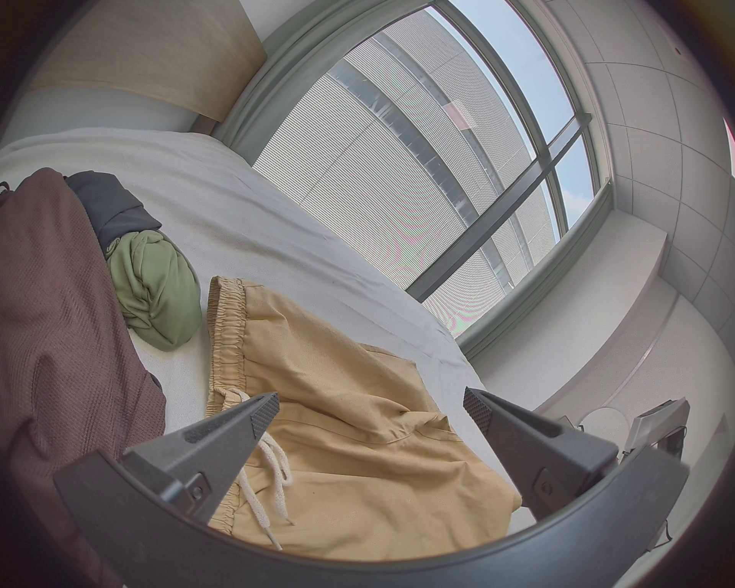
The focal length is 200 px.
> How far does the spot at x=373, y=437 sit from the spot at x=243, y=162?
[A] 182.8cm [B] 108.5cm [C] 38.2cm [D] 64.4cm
[B]
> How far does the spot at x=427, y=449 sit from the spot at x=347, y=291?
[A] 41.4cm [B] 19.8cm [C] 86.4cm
[A]
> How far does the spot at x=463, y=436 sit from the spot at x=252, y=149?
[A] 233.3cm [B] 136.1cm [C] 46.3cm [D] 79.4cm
[B]
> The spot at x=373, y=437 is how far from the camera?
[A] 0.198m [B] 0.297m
[A]
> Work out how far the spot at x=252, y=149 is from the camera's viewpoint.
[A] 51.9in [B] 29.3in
[B]
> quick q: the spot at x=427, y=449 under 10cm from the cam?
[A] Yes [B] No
[B]
